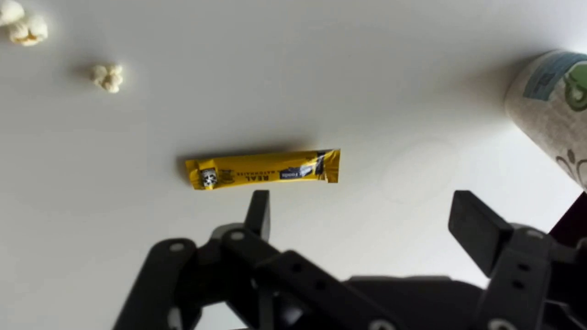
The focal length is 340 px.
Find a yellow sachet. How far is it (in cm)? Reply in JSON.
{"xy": [261, 170], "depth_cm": 23.7}
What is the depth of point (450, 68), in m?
0.23
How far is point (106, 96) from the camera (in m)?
0.20
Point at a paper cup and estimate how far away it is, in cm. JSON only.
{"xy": [550, 107], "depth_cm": 21.2}
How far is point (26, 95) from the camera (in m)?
0.19
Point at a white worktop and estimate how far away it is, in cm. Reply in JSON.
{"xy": [115, 224], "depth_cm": 26.1}
